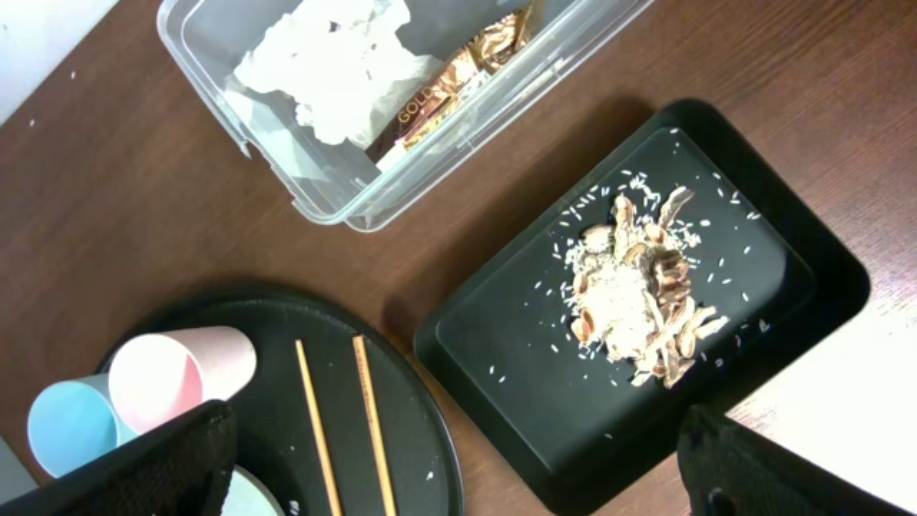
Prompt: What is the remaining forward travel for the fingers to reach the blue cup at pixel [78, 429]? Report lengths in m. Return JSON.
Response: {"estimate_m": 0.206}

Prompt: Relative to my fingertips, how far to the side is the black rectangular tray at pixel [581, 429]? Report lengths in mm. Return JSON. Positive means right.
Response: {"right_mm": 99}

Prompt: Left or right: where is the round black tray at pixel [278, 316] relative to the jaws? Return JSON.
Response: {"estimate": "left"}

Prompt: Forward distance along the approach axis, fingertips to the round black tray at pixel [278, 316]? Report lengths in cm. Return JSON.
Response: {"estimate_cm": 26.9}

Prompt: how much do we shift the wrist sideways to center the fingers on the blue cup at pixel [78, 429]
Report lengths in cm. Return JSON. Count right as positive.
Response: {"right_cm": -30.5}

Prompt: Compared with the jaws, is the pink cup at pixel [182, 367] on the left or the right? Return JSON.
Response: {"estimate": "left"}

